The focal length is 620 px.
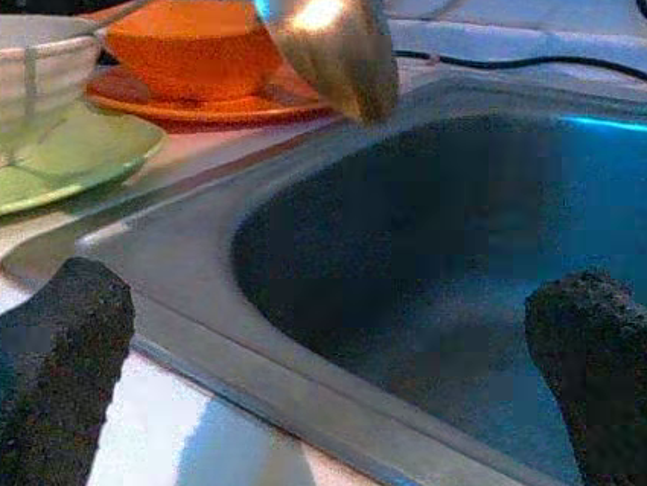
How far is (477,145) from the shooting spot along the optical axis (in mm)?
462

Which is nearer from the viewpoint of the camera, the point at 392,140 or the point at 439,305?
the point at 392,140

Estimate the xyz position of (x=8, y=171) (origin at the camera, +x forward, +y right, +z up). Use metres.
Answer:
(0.307, -0.164, 0.037)

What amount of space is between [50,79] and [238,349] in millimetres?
181

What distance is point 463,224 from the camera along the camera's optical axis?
0.483m

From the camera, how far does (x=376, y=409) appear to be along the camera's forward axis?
16.7 centimetres

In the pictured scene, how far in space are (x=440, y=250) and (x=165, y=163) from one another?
9.19 inches

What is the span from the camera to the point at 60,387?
7.1cm

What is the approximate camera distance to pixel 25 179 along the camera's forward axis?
298 mm

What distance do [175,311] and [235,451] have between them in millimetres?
68

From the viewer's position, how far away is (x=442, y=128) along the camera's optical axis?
447mm

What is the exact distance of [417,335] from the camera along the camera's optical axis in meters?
0.468

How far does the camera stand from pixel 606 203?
0.456 m

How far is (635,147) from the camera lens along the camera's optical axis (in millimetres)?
435

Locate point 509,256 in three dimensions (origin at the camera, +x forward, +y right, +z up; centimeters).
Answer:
(49.4, 14.7, -1.1)

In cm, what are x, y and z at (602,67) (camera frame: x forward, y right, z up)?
(50.7, 22.7, 14.3)

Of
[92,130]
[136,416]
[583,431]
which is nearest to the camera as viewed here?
[583,431]

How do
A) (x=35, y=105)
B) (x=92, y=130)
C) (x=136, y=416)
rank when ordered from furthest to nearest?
(x=92, y=130)
(x=35, y=105)
(x=136, y=416)

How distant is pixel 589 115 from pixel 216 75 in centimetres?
26.9

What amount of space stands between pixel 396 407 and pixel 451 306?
33.5cm

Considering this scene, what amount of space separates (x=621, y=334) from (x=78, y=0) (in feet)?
2.473

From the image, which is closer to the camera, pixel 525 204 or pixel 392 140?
pixel 392 140

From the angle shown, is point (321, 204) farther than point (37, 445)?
Yes
